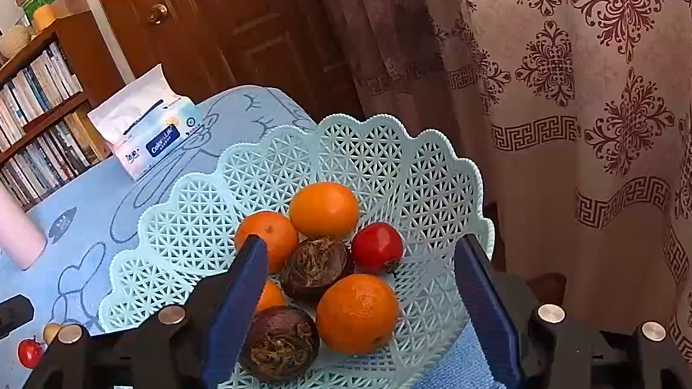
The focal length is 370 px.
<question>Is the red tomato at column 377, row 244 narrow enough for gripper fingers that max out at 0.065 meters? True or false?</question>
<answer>true</answer>
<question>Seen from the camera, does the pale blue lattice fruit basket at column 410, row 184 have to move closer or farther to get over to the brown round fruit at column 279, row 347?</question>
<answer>closer</answer>
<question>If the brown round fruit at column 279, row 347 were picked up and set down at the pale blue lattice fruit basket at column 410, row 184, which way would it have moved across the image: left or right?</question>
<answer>right</answer>
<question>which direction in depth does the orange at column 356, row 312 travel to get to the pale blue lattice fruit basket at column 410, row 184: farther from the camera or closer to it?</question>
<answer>farther</answer>
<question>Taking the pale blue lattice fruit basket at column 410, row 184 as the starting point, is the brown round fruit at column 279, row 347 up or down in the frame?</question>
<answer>down</answer>
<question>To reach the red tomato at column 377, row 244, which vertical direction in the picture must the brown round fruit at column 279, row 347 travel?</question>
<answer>up</answer>
